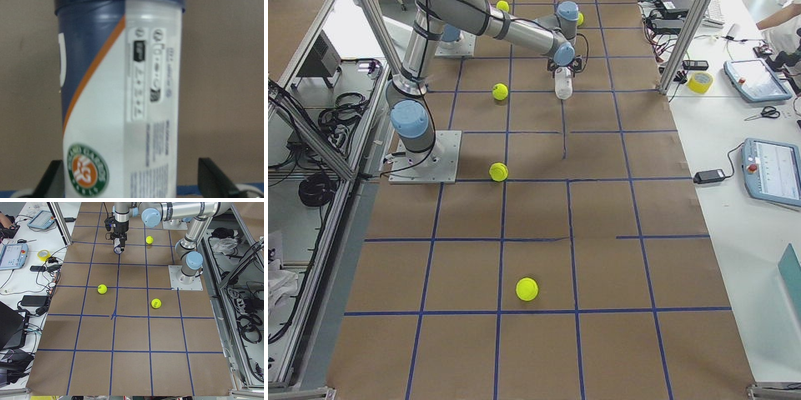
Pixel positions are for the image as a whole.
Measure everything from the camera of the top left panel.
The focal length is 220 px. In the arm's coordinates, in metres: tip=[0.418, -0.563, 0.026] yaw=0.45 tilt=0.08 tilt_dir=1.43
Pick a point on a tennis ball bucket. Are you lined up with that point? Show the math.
Tennis ball bucket: pixel (121, 89)
Where the gripper would land: (125, 151)
Offset right in the picture ≈ -0.009 m
Offset up in the picture ≈ 0.058 m
Picture right, in the arm's axes = (cos(yaw), sin(yaw)) = (cos(0.45), sin(0.45)) = (0.900, 0.435)
Picture up, in the arm's axes = (-sin(yaw), cos(yaw)) = (-0.435, 0.900)
Move = offset right * picture right + offset up * picture up = -0.009 * (0.900, 0.435) + 0.058 * (-0.435, 0.900) = (-0.033, 0.048) m
New position = tip + move = (0.418, -0.563) + (-0.033, 0.048) = (0.385, -0.515) m
Distance to move = sqrt((-0.033)^2 + 0.048^2) = 0.058 m
Lined up (within 0.02 m)? 0.058 >= 0.02, so no
